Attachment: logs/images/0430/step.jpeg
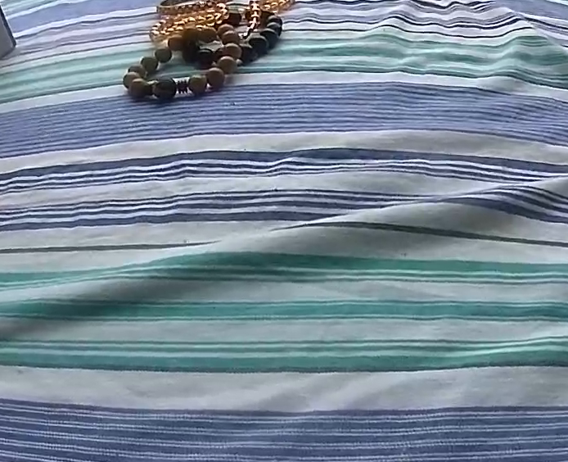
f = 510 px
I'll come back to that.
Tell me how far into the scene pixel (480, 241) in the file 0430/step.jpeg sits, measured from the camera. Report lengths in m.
0.203m.

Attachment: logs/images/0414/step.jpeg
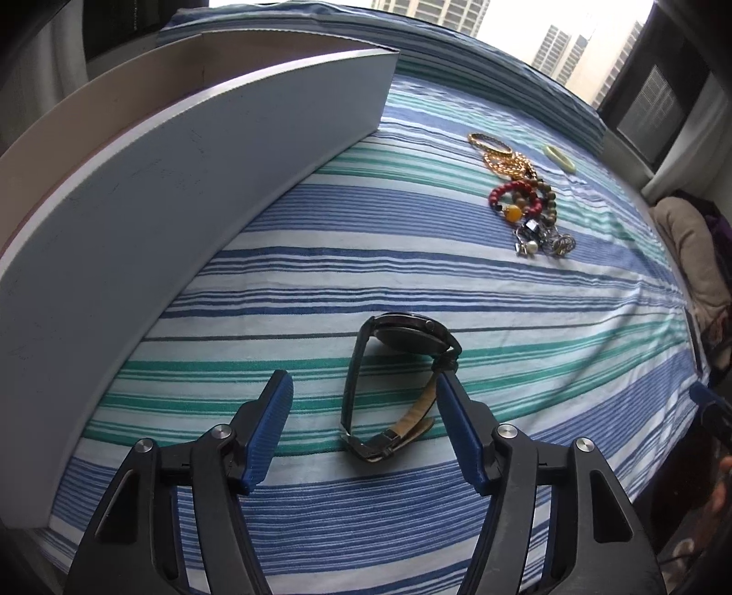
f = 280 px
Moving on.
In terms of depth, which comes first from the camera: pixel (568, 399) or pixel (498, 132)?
Pixel (568, 399).

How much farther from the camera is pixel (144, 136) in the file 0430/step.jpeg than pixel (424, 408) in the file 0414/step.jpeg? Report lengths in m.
0.132m.

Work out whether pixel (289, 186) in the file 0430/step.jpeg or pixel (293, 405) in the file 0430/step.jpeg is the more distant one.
Pixel (289, 186) in the file 0430/step.jpeg.

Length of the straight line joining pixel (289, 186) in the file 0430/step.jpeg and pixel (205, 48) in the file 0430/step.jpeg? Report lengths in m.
0.141m.

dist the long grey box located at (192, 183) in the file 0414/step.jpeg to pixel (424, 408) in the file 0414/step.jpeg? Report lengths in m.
0.159m.

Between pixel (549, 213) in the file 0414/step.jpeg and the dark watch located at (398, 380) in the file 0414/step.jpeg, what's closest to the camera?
The dark watch located at (398, 380) in the file 0414/step.jpeg.

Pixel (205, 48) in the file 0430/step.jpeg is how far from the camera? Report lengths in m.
0.312m.

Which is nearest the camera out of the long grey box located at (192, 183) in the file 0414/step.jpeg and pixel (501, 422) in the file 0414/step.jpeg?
The long grey box located at (192, 183) in the file 0414/step.jpeg.

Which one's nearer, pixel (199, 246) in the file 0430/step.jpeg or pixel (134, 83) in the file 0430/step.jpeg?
Pixel (199, 246) in the file 0430/step.jpeg.

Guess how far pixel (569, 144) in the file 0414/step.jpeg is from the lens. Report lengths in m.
0.502m.

